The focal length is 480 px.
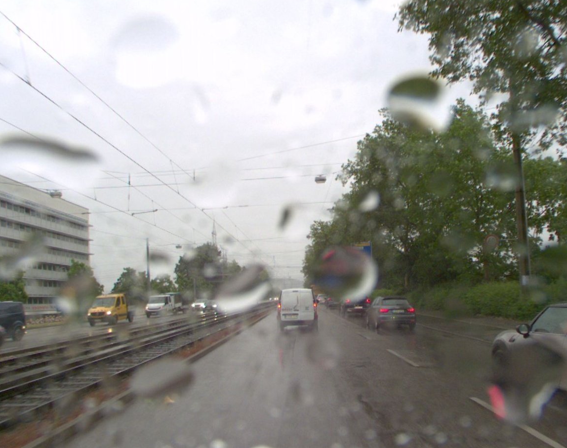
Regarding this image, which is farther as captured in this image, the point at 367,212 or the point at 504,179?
the point at 367,212

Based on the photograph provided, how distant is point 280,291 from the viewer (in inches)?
766

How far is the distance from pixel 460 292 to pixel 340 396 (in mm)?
23600

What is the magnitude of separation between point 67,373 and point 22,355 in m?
6.12

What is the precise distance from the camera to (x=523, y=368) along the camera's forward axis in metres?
6.76

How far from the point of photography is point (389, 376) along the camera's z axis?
8.67 meters

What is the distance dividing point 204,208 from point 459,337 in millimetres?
12243

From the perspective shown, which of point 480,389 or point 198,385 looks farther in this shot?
point 198,385

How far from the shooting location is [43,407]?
25.2 feet

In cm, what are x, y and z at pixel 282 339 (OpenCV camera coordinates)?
(-5, 468, 1908)

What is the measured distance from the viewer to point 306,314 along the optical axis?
754 inches

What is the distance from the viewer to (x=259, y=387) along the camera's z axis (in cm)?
773

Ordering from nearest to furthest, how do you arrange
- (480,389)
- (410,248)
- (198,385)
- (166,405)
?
(166,405), (480,389), (198,385), (410,248)

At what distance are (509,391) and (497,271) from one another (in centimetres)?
2551

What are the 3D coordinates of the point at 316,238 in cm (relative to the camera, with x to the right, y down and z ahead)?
(509, 248, 7294)

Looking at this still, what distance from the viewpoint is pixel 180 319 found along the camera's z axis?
36.9 m

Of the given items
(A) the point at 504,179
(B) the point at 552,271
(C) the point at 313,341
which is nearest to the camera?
(C) the point at 313,341

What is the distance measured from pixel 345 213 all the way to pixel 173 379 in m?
31.1

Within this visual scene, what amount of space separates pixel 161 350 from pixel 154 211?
814 cm

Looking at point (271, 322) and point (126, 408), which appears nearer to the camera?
point (126, 408)

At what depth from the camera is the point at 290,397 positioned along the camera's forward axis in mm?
6893

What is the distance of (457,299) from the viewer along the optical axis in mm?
28118

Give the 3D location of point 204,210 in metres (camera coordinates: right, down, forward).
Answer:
(-3.60, -0.52, 22.13)
